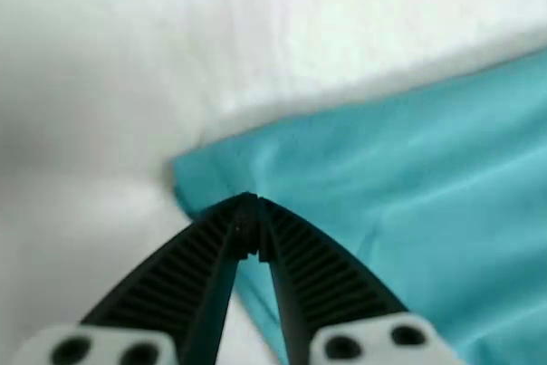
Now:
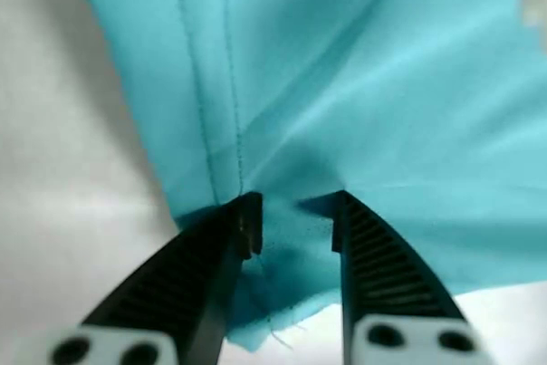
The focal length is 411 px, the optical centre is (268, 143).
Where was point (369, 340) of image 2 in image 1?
on the gripper
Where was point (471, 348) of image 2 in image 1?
on the gripper
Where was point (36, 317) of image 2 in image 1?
out of view
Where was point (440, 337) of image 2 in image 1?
on the gripper
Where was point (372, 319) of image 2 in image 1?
on the gripper
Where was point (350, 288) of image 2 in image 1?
on the gripper
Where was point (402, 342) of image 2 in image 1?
on the gripper
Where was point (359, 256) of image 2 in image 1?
on the gripper
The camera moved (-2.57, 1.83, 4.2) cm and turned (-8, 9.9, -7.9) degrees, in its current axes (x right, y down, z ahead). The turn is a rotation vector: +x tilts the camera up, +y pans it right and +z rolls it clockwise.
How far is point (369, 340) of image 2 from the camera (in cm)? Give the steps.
Match in image 1: it moves with the camera, so can't triangulate
Estimated depth ≈ 7.4 cm
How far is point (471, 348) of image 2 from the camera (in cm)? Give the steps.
Match in image 1: it moves with the camera, so can't triangulate
Estimated depth ≈ 7.2 cm
